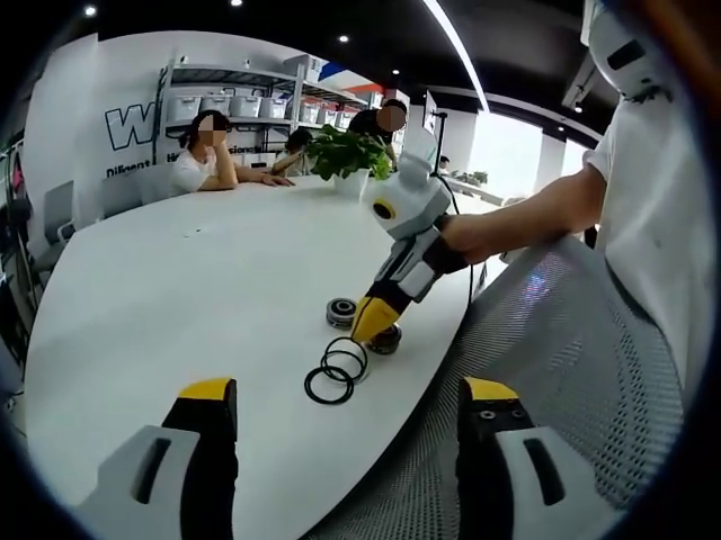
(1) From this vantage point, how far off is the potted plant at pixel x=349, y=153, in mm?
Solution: 847 millimetres
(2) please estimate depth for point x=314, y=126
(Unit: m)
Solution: 2.646 metres
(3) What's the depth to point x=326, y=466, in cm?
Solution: 13.9 centimetres
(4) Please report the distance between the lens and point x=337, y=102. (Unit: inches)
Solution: 120.6 inches
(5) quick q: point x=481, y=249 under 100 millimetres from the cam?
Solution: no
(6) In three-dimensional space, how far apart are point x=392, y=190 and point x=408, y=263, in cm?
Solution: 7.3 centimetres
